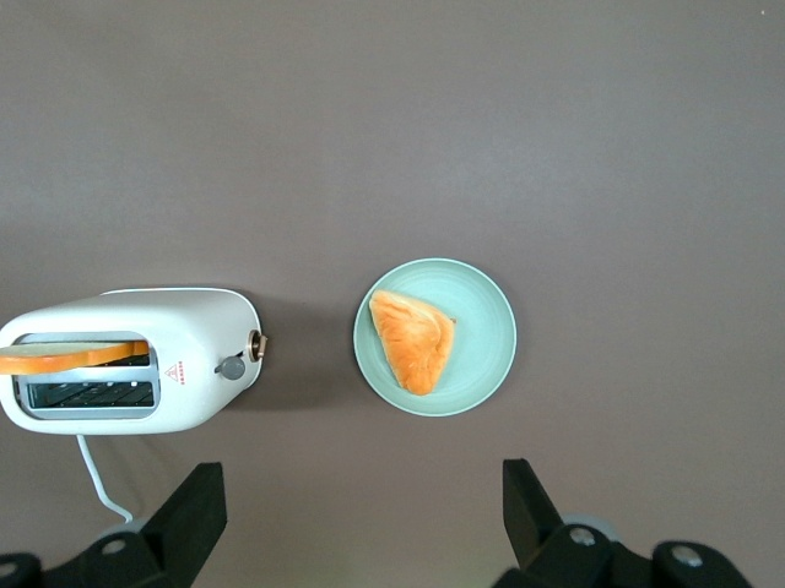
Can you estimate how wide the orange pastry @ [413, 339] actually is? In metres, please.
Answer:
roughly 0.090 m
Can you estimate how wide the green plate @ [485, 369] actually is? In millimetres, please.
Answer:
Approximately 200 mm.
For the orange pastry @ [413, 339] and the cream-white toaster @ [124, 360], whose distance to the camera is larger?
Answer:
My answer is the orange pastry.
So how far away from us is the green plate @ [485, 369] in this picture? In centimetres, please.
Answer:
Estimated at 58.9 cm.
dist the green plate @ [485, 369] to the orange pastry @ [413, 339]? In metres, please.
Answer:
Roughly 0.105 m in a straight line.
